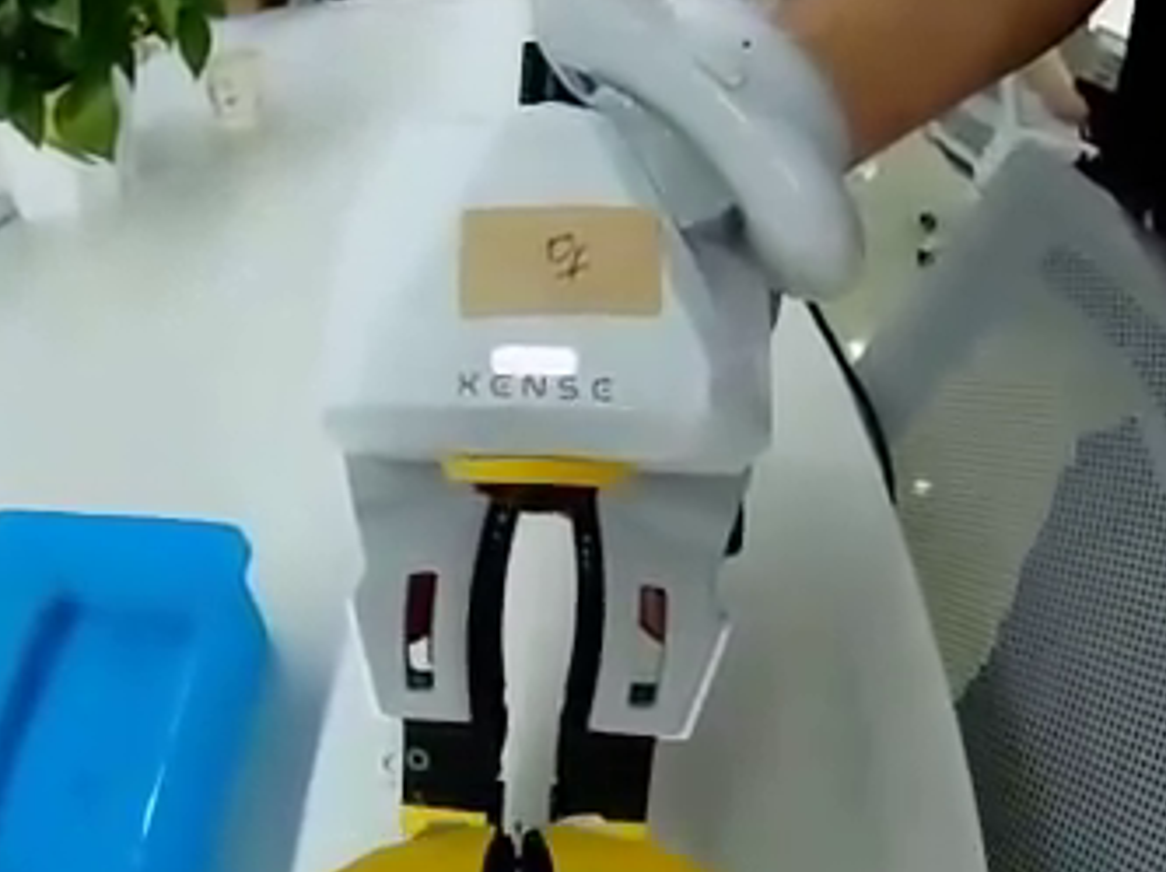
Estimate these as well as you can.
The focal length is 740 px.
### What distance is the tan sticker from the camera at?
Depth: 88 mm.

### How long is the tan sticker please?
25 mm, roughly.

